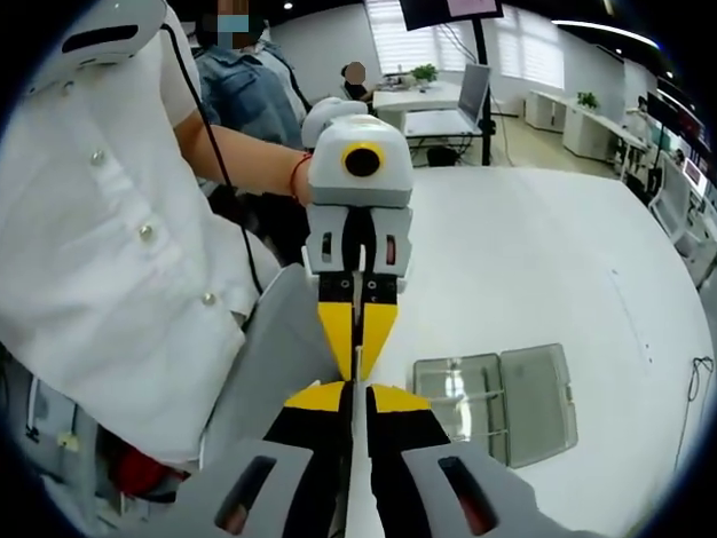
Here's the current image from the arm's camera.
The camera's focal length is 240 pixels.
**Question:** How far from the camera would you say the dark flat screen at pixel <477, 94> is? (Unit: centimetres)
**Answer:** 58.6 cm

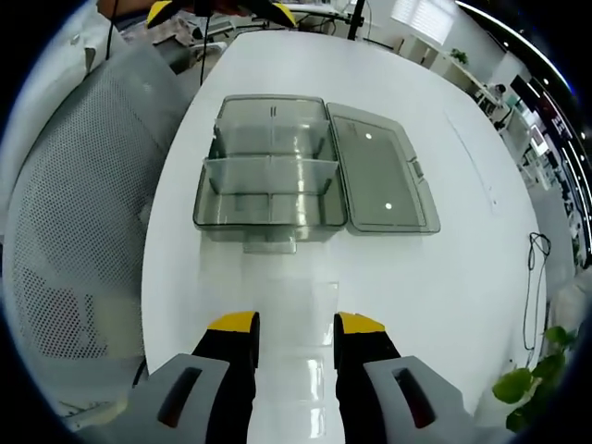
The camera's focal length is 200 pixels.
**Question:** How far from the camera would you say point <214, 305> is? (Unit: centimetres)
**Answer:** 14.9 cm

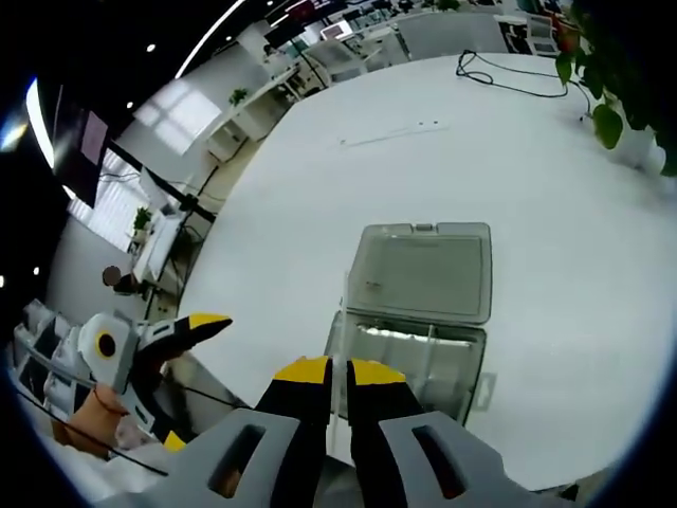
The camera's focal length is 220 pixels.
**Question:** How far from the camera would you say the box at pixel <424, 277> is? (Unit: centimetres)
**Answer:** 22.9 cm

